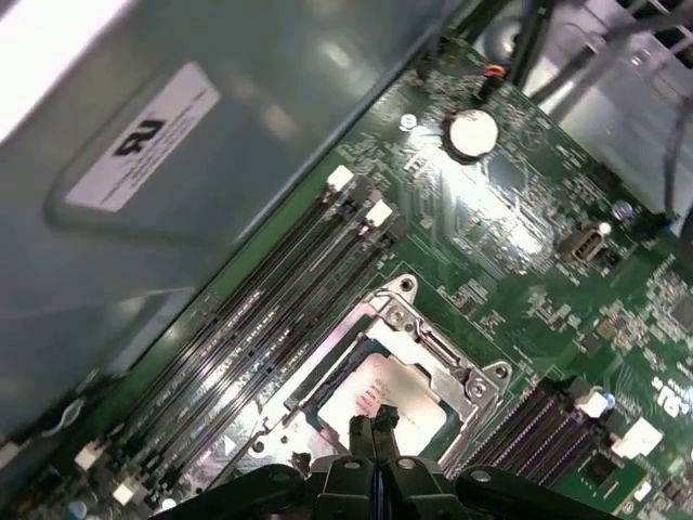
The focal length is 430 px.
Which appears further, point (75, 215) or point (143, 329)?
point (143, 329)

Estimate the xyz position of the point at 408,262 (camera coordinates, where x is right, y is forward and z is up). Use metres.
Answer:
(0.028, 0.187, 0.001)

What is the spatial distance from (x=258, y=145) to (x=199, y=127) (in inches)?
1.45

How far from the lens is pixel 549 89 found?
0.663 ft

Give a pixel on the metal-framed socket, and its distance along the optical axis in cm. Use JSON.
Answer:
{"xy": [463, 381], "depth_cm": 18.3}

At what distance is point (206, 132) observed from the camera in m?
0.090

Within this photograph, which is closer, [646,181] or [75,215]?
[75,215]

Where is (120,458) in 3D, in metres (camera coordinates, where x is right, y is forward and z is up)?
(-0.090, 0.171, -0.078)

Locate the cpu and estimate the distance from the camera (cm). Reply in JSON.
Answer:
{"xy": [402, 381], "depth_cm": 17.8}

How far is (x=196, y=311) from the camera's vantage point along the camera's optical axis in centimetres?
18.4

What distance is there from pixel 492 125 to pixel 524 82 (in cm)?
3.7

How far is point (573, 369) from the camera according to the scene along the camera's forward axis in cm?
18.7

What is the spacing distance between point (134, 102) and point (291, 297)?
12.6cm

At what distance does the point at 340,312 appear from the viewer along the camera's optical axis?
185 mm

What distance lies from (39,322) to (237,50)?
0.236 feet

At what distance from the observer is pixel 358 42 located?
0.127 meters

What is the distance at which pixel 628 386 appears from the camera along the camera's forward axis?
0.616 feet

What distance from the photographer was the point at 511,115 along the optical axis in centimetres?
18.7

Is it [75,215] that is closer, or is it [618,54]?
[75,215]
